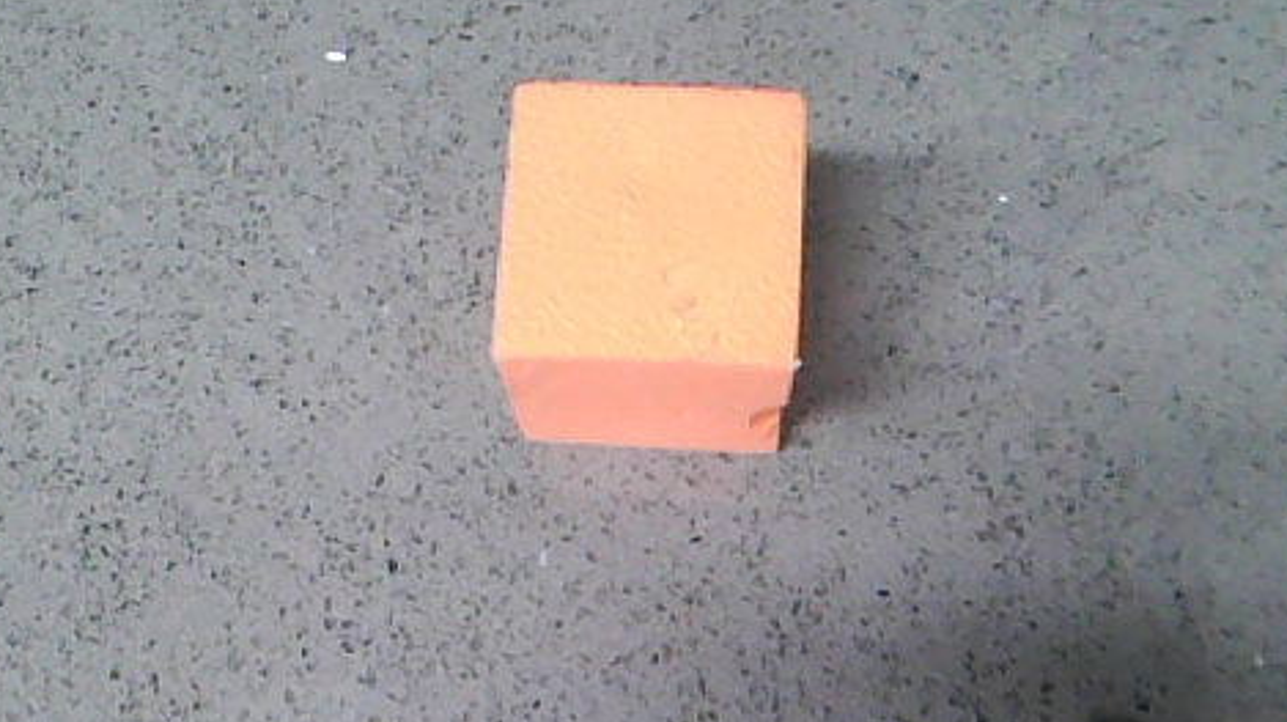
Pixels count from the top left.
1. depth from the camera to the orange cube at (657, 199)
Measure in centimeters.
27.0 centimeters
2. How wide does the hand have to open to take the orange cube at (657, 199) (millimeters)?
59 millimeters
